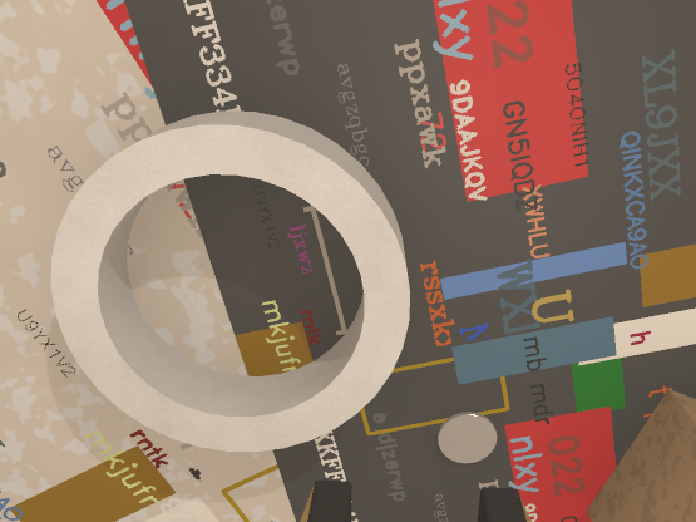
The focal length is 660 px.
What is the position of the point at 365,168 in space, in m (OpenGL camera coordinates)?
(0.005, 0.028, -0.198)

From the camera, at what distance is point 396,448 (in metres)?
0.234

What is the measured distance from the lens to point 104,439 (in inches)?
9.33

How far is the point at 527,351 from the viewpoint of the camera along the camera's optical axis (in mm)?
219

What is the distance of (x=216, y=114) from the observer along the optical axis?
0.613 feet

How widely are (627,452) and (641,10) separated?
0.483 feet

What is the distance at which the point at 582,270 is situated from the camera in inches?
8.18

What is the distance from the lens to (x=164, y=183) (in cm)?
17.7

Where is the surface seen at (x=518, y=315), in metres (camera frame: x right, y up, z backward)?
(0.056, -0.018, -0.214)

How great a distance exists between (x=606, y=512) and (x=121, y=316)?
0.585 feet

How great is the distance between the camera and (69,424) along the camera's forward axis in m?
0.235

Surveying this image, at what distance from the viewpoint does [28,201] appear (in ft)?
0.676

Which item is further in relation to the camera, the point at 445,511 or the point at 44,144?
the point at 445,511

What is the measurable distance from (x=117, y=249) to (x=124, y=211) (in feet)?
0.075

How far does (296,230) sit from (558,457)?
125 millimetres
